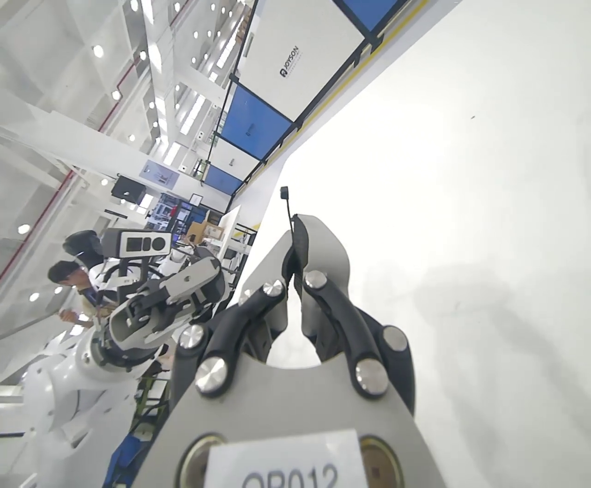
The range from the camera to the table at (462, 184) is 18.5 centimetres.
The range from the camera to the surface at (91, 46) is 380.6 centimetres.
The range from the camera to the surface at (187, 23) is 442.5 centimetres.
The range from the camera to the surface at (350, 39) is 200.0 centimetres.
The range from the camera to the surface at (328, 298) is 7.6 centimetres.
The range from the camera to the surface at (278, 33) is 208.5 centimetres.
